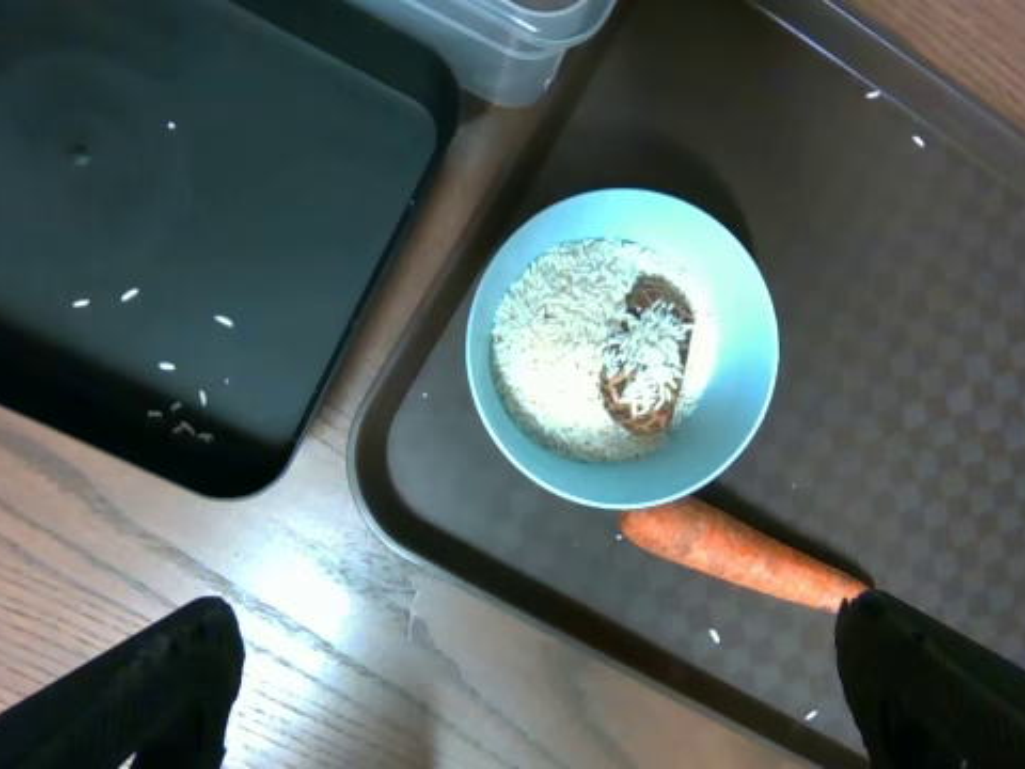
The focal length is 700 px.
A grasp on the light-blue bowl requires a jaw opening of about 12 cm.
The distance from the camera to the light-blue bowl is 28 cm.
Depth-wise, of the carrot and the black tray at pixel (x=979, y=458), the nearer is the carrot.
